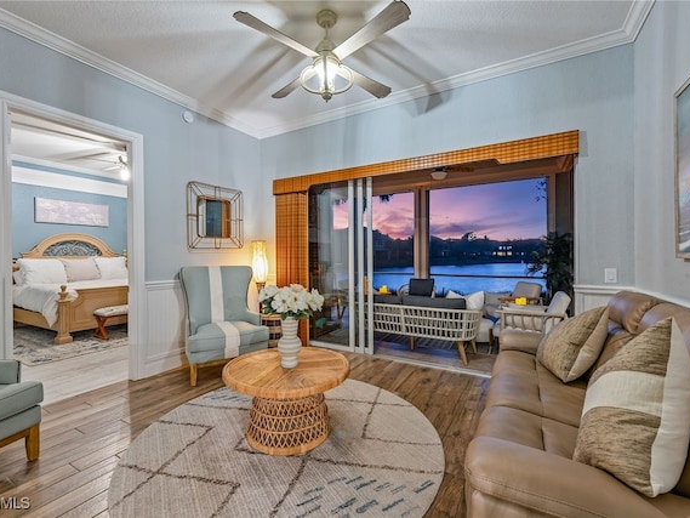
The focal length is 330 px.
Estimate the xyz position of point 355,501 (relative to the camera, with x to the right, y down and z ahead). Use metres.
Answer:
(0.05, 1.18, 1.62)

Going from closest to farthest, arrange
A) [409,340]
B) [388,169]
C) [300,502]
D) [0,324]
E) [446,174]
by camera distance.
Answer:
[300,502] < [0,324] < [388,169] < [409,340] < [446,174]

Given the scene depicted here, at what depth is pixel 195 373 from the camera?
3042mm

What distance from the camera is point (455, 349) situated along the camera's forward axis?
4.23 meters

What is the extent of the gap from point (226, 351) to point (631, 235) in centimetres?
360

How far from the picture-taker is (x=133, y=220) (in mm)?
3149

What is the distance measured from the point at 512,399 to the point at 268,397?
127cm

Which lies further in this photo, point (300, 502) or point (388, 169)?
point (388, 169)

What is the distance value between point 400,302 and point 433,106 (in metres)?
2.20

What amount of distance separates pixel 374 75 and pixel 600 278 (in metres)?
2.72

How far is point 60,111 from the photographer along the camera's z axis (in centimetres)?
264

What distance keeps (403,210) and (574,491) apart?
5.68m

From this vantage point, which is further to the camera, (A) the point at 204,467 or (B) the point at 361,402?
(B) the point at 361,402

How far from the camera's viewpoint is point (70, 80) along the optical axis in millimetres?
2717

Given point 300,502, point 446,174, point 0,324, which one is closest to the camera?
point 300,502

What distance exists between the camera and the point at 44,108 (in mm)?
2546

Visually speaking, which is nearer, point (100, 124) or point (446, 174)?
point (100, 124)

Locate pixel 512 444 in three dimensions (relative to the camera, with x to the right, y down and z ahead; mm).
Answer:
(519, 578, 1056)

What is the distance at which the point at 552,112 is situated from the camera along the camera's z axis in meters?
2.99

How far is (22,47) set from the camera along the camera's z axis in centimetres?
245

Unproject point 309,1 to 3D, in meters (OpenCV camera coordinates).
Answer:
(-0.25, -1.76, 2.28)

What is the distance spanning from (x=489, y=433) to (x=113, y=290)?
549 centimetres

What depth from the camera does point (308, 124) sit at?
4.23 m
